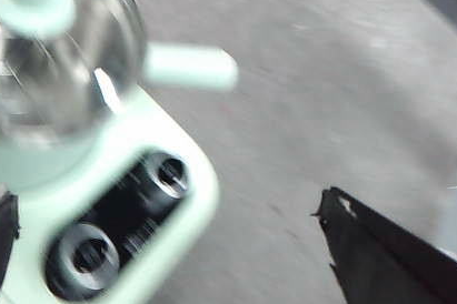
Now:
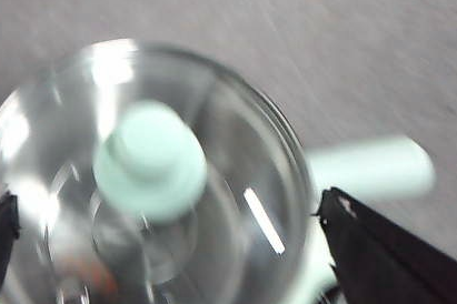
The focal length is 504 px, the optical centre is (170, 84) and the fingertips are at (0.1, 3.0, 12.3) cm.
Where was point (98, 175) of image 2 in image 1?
out of view
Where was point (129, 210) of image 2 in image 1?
[4, 27]
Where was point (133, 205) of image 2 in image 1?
[10, 20]
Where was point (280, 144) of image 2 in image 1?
[132, 29]
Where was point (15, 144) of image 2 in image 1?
out of view
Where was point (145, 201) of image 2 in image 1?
[21, 19]
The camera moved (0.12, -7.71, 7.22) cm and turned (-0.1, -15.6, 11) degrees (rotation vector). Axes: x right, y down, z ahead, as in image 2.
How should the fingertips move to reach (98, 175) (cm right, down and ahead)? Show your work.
In image 1: out of view, so can't triangulate
Depth by eye ≈ 21.9 cm
Right of the camera = (x - centre x) * depth / focal length = (98 - 170) * 21.9 / 504 = -3.1 cm
Down from the camera = (y - centre y) * depth / focal length = (175 - 84) * 21.9 / 504 = 4.0 cm
Offset = (right, down, depth) - fingertips = (-3.1, 4.0, 21.9) - (0.1, 3.0, 12.3) = (-3.2, 1.0, 9.6) cm
Between the fingers? no
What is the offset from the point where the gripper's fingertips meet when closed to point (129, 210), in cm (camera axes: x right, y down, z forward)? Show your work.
In image 1: (4, 27)
Lens distortion: small
Without the rotation = (4, 27) rotated by (0.1, 15.6, -11) degrees = (139, 47)
Parallax in y = 47 - 210 = -163 px
Pixels from centre = 47 - 84 = -37 px
Depth = (focal length * move down - pixels from centre * move ahead) / parallax = (504 * (-7.71) - (-37) * 7.22) / (-163) = (-3885.84 - (-267.14)) / (-163) = -3618.7 / (-163) = 22.2 cm
Right of the camera = (x - centre x) * depth / focal length = (129 - 170) * 22.2 / 504 = -1.8 cm
Down from the camera = (y - centre y) * depth / focal length = (210 - 84) * 22.2 / 504 = 5.5 cm
Offset = (right, down, depth) - fingertips = (-1.8, 5.5, 22.2) - (0.1, 3.0, 12.3) = (-1.9, 2.5, 9.9) cm
Between the fingers? no
